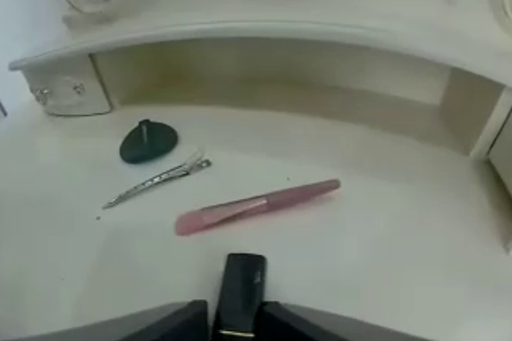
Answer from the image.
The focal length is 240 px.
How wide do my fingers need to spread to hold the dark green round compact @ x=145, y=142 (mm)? 53
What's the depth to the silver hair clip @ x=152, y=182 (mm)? 183
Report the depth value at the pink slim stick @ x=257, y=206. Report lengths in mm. 153
